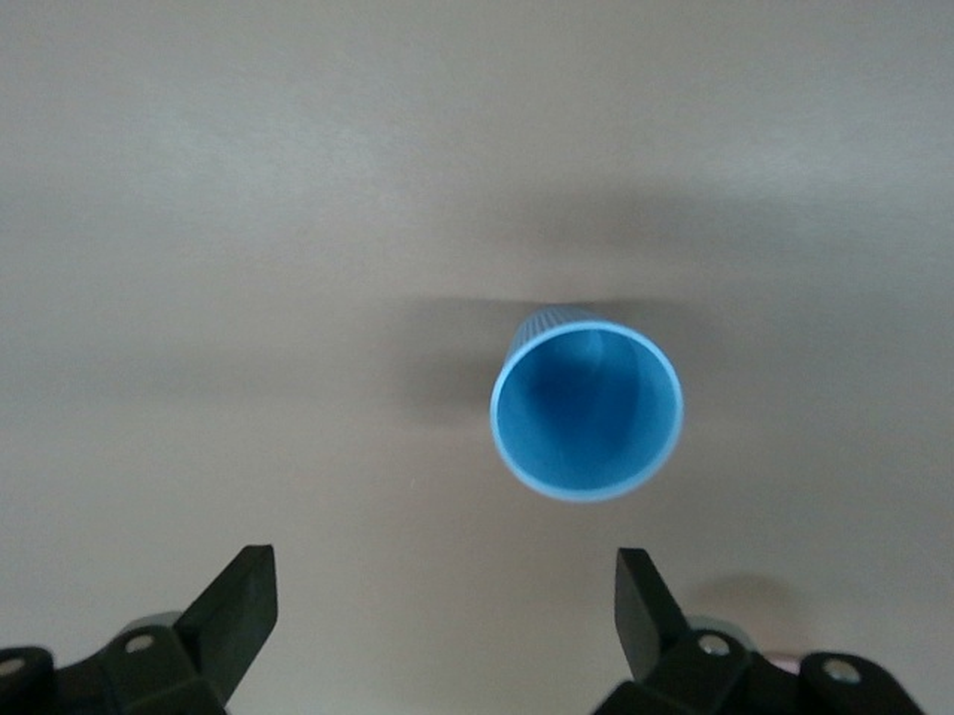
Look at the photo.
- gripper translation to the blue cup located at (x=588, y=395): Right by 3 in, up by 1 in, forward by 7 in.
